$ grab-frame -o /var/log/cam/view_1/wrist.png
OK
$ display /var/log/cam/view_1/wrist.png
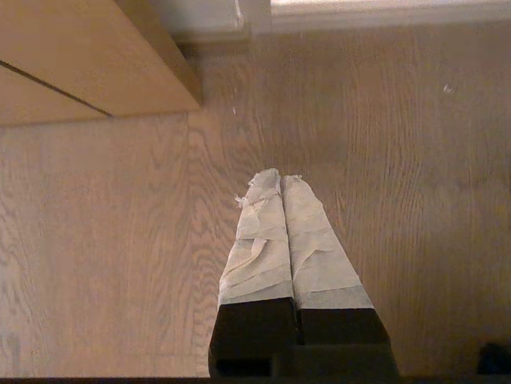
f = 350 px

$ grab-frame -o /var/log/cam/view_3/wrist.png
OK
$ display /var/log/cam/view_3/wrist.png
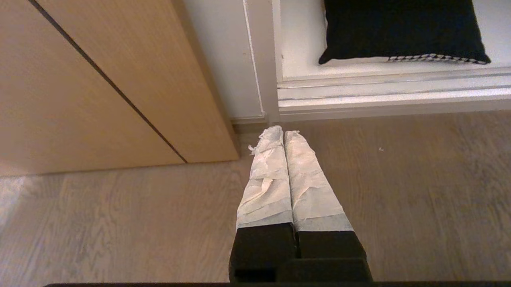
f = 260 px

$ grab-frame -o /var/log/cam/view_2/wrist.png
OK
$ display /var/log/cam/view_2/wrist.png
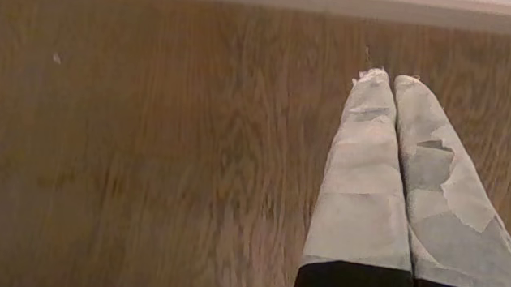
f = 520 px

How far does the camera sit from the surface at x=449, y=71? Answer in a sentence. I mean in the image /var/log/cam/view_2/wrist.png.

The picture puts the surface at x=449, y=71 at a depth of 66.3 cm.

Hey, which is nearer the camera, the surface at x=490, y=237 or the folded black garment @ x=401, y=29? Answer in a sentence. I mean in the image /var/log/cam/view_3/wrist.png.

From the camera's viewpoint, the closer of the surface at x=490, y=237 and the folded black garment @ x=401, y=29 is the surface at x=490, y=237.

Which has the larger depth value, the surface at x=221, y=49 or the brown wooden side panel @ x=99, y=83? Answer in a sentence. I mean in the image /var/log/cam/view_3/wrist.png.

Out of the surface at x=221, y=49 and the brown wooden side panel @ x=99, y=83, the one further from the camera is the surface at x=221, y=49.

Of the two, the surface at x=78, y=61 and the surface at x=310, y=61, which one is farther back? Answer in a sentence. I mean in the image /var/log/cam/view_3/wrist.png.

Of the two, the surface at x=78, y=61 and the surface at x=310, y=61, the farther is the surface at x=310, y=61.

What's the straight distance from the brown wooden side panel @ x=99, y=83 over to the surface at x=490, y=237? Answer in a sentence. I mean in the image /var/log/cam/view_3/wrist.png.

The estimated distance from the surface at x=490, y=237 to the brown wooden side panel @ x=99, y=83 is 90.1 cm.

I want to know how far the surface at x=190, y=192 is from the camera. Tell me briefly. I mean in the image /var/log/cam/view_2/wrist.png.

The surface at x=190, y=192 is at a depth of 67.2 cm.

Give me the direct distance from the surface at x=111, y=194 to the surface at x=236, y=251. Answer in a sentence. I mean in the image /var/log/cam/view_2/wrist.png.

The surface at x=111, y=194 and the surface at x=236, y=251 are 17.2 cm apart.

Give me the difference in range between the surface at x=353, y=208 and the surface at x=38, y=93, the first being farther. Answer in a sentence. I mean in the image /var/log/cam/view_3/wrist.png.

The offset in depth of the surface at x=353, y=208 relative to the surface at x=38, y=93 is 24.8 cm.

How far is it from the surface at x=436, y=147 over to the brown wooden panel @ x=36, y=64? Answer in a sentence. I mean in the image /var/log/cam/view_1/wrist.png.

The surface at x=436, y=147 and the brown wooden panel @ x=36, y=64 are 57.0 cm apart.

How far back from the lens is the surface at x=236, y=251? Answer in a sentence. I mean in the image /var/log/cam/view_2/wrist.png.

The camera is separated from the surface at x=236, y=251 by 65.1 cm.

